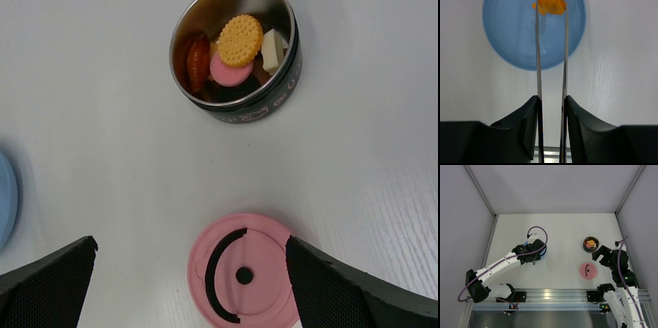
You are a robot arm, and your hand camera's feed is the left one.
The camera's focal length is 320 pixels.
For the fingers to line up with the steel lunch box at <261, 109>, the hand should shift 66 mm to the right.
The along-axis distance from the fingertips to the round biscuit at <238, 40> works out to 228 mm.
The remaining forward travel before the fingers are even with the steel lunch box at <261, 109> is 176 mm.
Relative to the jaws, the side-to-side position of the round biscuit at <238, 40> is 46 mm to the right.
